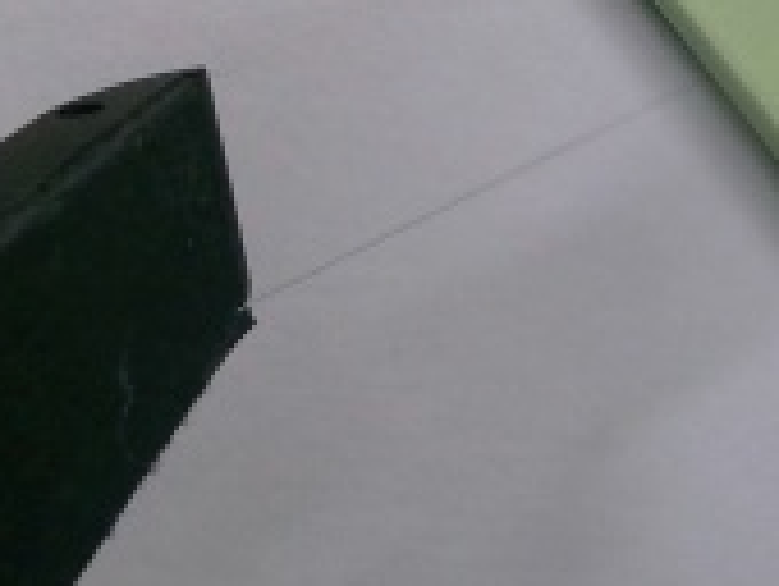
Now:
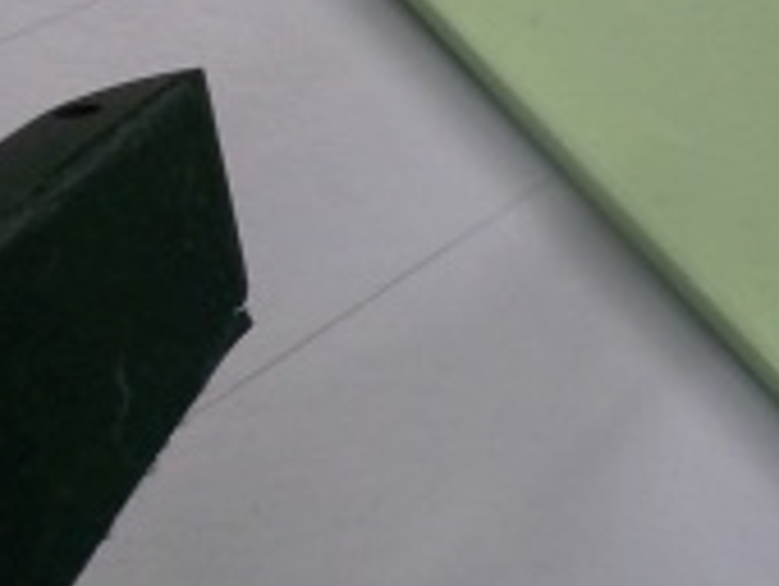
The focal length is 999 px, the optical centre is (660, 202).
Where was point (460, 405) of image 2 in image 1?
[592, 283]
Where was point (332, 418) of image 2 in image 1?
[471, 278]
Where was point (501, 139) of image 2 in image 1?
[650, 41]
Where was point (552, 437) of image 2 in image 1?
[677, 325]
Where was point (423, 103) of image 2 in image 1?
out of view
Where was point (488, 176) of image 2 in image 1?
[634, 74]
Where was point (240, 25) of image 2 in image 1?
out of view
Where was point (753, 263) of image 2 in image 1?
out of view
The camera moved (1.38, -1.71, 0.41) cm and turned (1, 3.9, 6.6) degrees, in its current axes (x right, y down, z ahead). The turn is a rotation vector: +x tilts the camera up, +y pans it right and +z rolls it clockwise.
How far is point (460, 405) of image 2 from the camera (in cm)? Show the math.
Match in image 1: (592, 283)
Lens distortion: small
Corrected for the turn = (592, 283) rotated by (-1, -3.9, -6.6) degrees = (534, 312)
Shift in y = 312 − 405 = -93 px
Pixels from centre = 312 − 202 = 110 px
Depth = (focal length × move down − pixels from centre × move ahead) / shift = (999 × (-1.71) − 110 × 0.41) / (-93) = (-1708.29 − 45.1) / (-93) = -1753.39 / (-93) = 18.9 cm
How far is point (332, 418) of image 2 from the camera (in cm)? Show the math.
Match in image 1: (471, 278)
Lens distortion: small
Corrected for the turn = (471, 278) rotated by (-1, -3.9, -6.6) degrees = (411, 322)
Shift in y = 322 − 418 = -96 px
Pixels from centre = 322 − 202 = 120 px
Depth = (focal length × move down − pixels from centre × move ahead) / shift = (999 × (-1.71) − 120 × 0.41) / (-96) = (-1708.29 − 49.2) / (-96) = -1757.49 / (-96) = 18.3 cm
